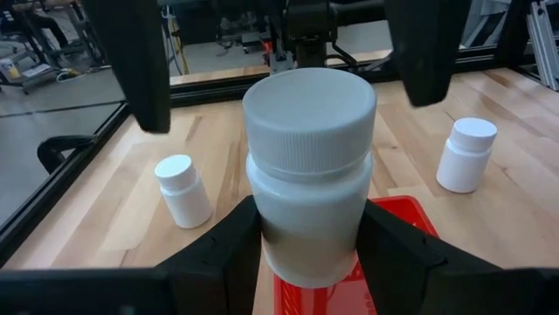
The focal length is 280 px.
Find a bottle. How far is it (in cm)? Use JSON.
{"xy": [309, 106], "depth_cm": 6.9}
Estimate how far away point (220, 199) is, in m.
0.327
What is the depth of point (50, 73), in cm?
330.1
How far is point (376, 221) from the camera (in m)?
0.084
